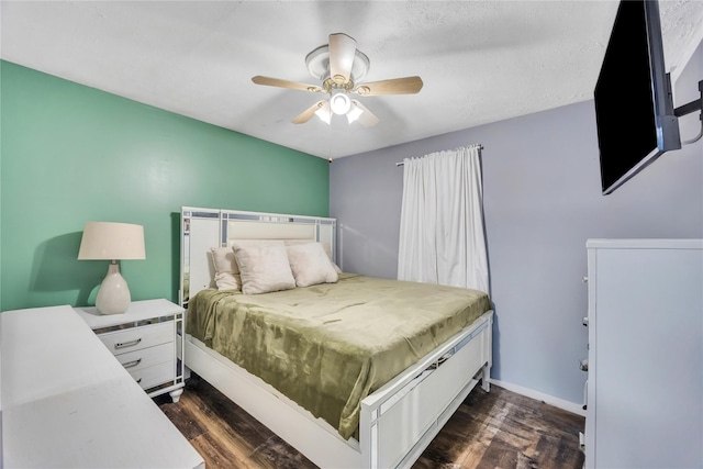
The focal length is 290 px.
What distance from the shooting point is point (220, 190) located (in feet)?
9.50

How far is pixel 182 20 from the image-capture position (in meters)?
1.46

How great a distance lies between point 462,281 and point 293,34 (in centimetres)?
239

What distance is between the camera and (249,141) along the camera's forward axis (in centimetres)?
312

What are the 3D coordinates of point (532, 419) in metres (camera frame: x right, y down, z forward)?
(1.32, 1.35, 2.09)

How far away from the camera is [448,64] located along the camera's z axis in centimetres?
180

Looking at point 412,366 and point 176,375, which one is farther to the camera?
point 176,375

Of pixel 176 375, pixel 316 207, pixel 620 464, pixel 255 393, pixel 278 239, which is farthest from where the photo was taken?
pixel 316 207

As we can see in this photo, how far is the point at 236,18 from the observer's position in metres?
1.43

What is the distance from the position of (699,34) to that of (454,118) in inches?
55.7

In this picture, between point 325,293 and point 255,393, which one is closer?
point 255,393

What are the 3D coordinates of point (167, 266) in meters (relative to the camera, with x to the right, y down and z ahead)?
(-1.63, 0.28, 2.53)

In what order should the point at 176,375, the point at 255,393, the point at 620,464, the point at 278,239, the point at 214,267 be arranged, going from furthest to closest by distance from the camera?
1. the point at 278,239
2. the point at 214,267
3. the point at 176,375
4. the point at 255,393
5. the point at 620,464

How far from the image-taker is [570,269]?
7.46 feet

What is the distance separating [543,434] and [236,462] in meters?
1.95

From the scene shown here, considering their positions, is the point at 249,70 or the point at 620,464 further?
the point at 249,70

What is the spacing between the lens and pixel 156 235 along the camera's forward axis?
2.46 metres

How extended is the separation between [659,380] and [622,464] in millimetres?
419

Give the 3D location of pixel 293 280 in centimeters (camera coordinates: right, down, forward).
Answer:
(-53, 43, 264)

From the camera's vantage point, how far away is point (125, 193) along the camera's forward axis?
7.51 feet

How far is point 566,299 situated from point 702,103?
1817mm

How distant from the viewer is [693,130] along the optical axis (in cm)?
165

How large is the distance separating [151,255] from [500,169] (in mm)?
3181
